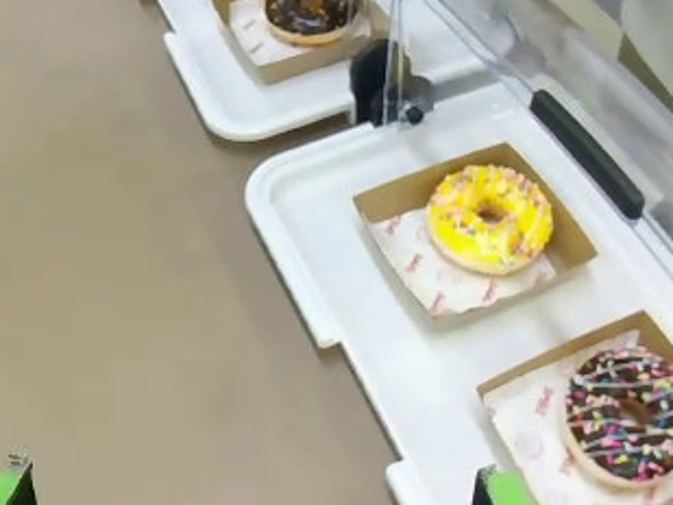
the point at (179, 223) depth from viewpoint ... 25.2 inches
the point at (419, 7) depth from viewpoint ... 23.8 inches
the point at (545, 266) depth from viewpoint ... 22.7 inches
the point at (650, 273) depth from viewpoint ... 23.0 inches
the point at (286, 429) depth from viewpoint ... 20.7 inches
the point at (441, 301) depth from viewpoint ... 22.5 inches
